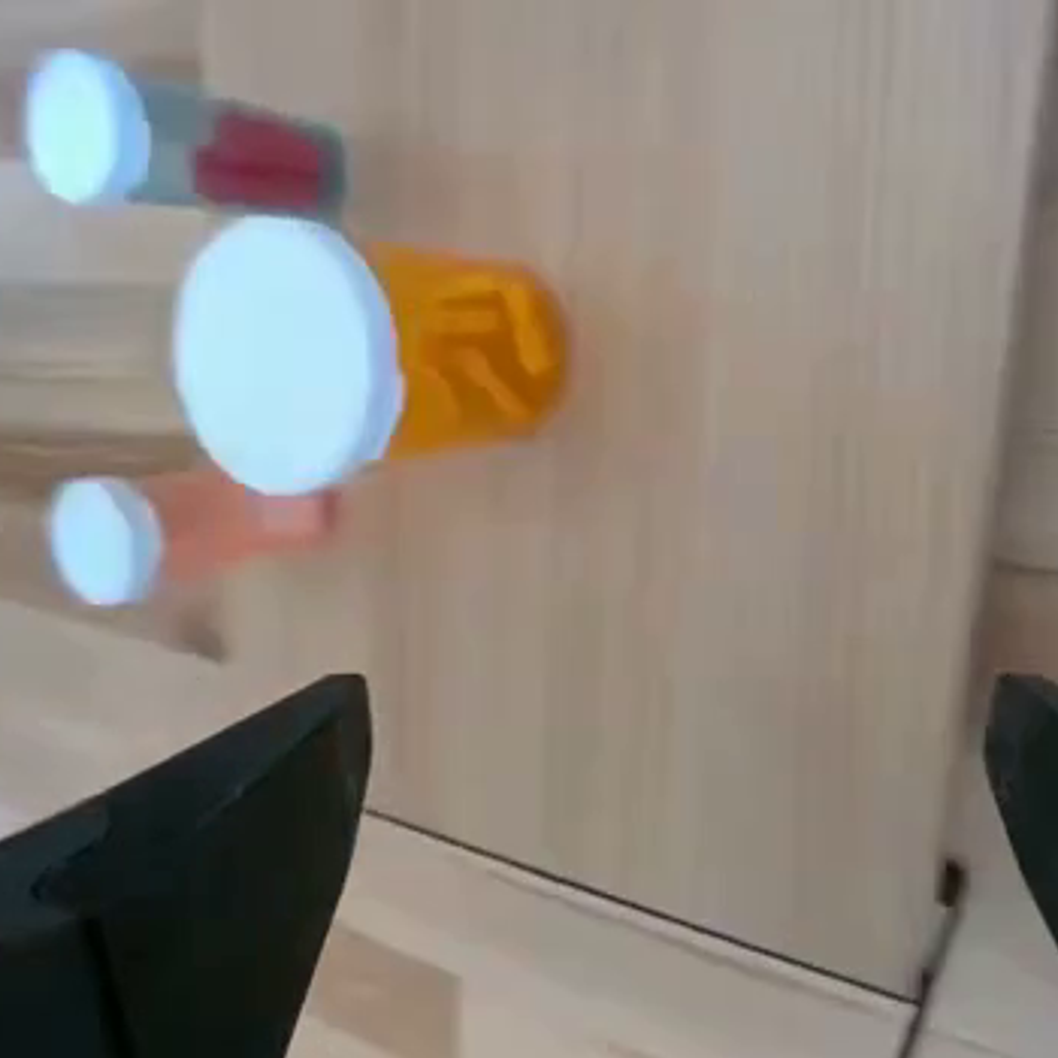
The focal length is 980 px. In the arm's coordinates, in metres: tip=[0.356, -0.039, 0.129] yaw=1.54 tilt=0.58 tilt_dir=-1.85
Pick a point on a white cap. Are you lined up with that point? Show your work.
White cap: at (285, 327)
Where the gripper would land: (924, 553)
Gap right in the image ≈ -0.087 m
Gap up in the image ≈ 0.041 m
Image right, in the arm's axes = (cos(yaw), sin(yaw)) = (cos(1.54), sin(1.54)) = (0.031, 1.000)
Image up, in the arm's axes = (-sin(yaw), cos(yaw)) = (-1.000, 0.031)
Move = gap right × image right + gap up × image up = -0.087 × (0.031, 1.000) + 0.041 × (-1.000, 0.031) = (-0.044, -0.086) m
Target = tip + move = (0.356, -0.039) + (-0.044, -0.086) = (0.312, -0.125) m
Length of the move = √((-0.044)² + (-0.086)²) = 0.097 m
Lined up (within 0.02 m)? 0.097 ≥ 0.02, so no
